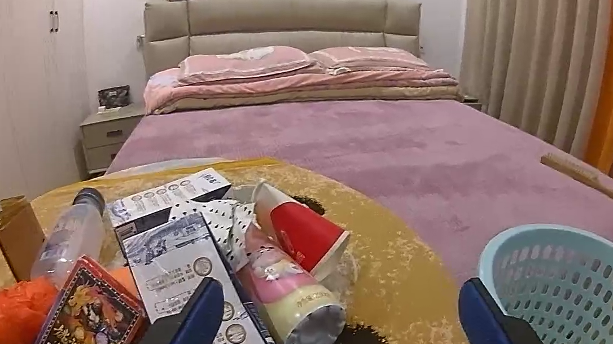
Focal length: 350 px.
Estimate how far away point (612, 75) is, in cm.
136.1
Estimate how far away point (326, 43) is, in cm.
208.4
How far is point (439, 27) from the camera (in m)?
2.493
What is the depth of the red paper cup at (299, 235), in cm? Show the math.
True span ≈ 7.0 cm
Edge pixels: (256, 209), (338, 259)
Apparent span = √((338 - 256)² + (259 - 209)²) = 96 px
Depth = focal length · true span / apparent span = 350 · 7.0 / 96 = 25.5 cm
